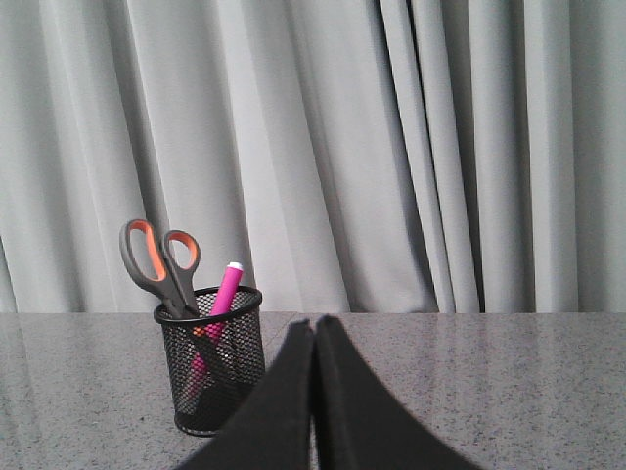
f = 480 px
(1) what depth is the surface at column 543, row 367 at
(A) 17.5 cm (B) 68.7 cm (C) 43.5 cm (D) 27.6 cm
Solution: C
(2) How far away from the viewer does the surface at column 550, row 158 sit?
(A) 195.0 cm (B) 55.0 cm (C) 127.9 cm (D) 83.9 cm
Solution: B
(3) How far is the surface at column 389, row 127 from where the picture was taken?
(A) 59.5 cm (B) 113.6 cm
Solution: A
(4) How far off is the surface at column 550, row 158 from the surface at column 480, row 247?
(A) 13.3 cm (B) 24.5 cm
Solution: A
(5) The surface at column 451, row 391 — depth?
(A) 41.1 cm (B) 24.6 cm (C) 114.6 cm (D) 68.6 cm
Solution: A
